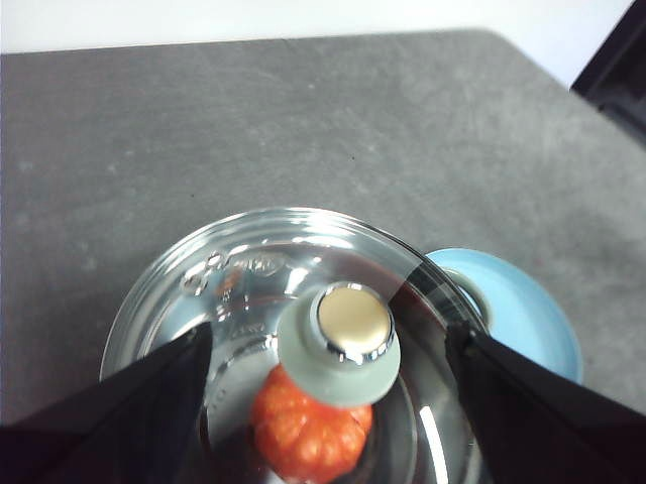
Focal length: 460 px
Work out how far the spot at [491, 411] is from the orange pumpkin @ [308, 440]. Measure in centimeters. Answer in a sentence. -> A straight line from the spot at [491, 411] to the orange pumpkin @ [308, 440] would be 18.0 centimeters long.
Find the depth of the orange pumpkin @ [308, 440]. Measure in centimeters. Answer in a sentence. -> Seen from the camera, the orange pumpkin @ [308, 440] lies at a depth of 26.2 centimeters.
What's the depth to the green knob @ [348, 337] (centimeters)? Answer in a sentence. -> By my estimate, the green knob @ [348, 337] is 22.7 centimeters from the camera.
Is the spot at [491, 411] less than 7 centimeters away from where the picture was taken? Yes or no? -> No
